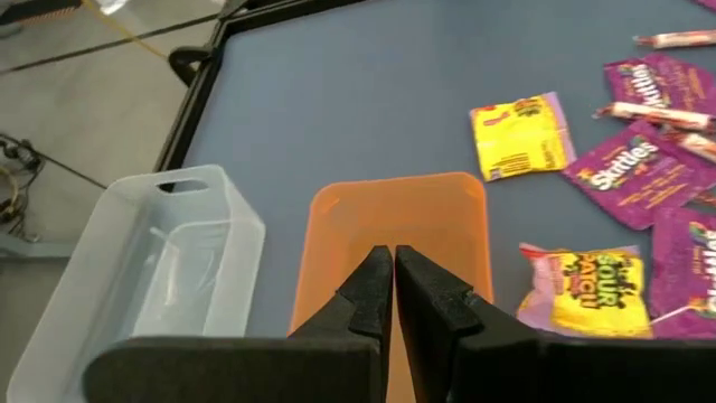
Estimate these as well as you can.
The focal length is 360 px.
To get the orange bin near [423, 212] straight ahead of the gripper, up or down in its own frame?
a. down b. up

a. down

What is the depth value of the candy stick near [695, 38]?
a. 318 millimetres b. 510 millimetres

a. 318 millimetres

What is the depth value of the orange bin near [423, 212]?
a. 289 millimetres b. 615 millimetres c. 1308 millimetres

a. 289 millimetres

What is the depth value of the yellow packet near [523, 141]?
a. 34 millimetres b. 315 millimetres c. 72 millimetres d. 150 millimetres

b. 315 millimetres

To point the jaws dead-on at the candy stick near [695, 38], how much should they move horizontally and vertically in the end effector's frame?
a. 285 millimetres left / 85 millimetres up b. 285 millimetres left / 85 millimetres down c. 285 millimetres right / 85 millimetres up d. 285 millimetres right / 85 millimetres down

c. 285 millimetres right / 85 millimetres up

